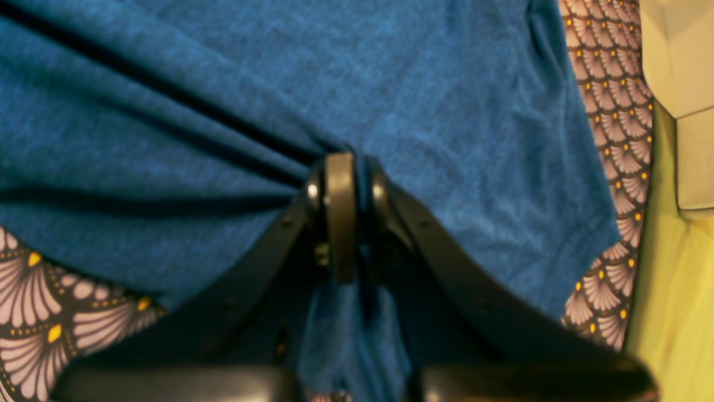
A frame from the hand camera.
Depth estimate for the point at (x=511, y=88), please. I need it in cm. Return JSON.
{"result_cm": 20.8}
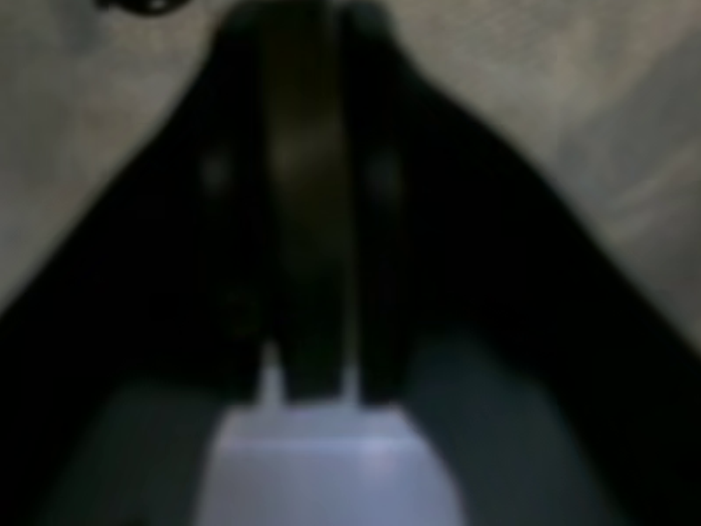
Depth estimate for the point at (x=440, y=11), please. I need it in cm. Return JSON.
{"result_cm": 73.7}
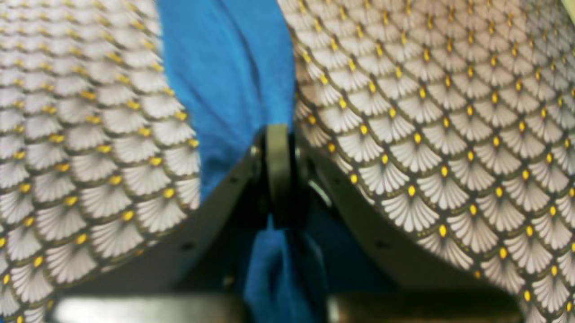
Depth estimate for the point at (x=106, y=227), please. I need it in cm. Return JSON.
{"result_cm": 15.3}
